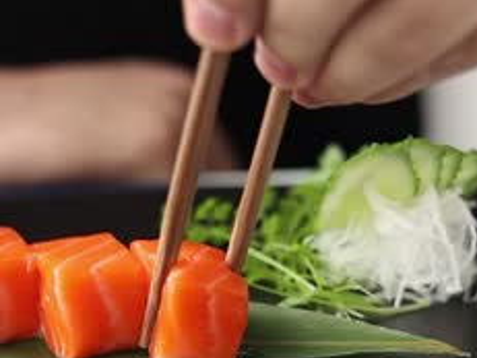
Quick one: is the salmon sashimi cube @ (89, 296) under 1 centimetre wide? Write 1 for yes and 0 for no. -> 0
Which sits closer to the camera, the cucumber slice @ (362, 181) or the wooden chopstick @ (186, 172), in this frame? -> The wooden chopstick.
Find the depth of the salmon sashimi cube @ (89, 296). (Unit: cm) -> 54.9 centimetres.
